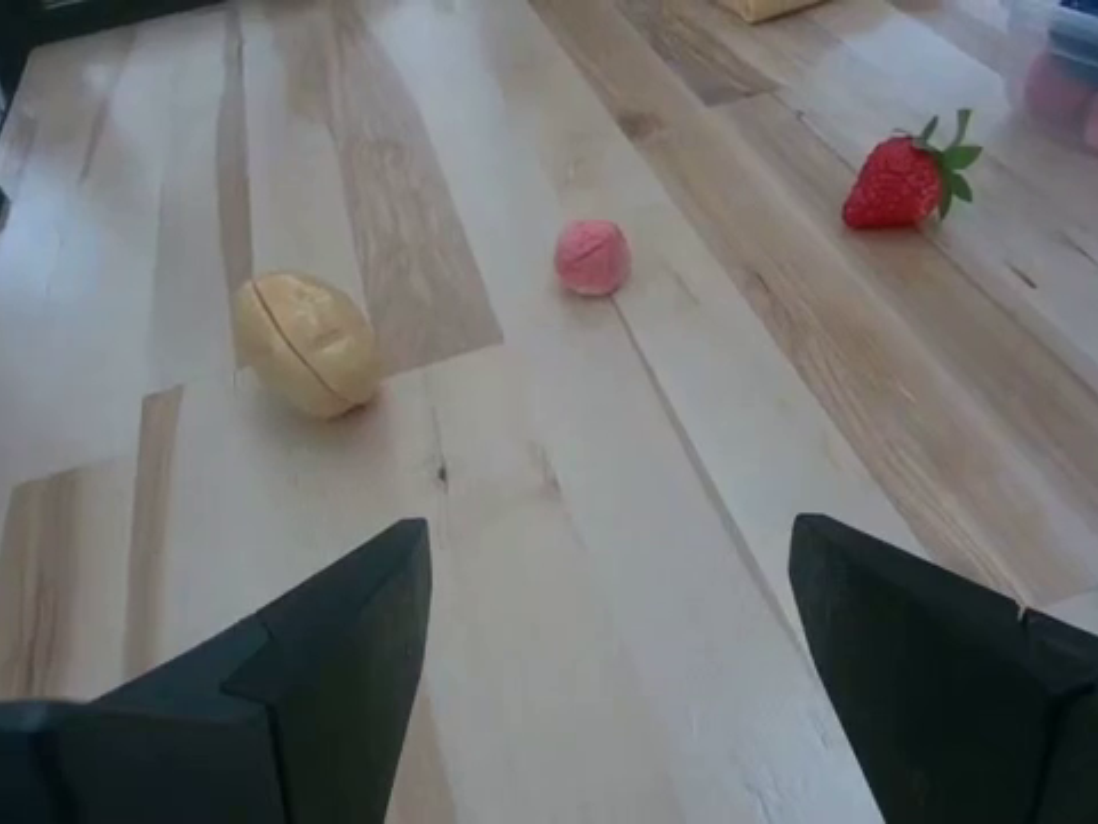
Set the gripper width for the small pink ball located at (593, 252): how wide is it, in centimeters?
2.7 centimeters, roughly.
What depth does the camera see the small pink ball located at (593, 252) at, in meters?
Maybe 0.271 meters.
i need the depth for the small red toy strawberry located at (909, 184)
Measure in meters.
Its depth is about 0.270 meters.
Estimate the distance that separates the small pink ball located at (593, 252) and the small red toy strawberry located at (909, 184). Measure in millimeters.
Around 119 millimeters.
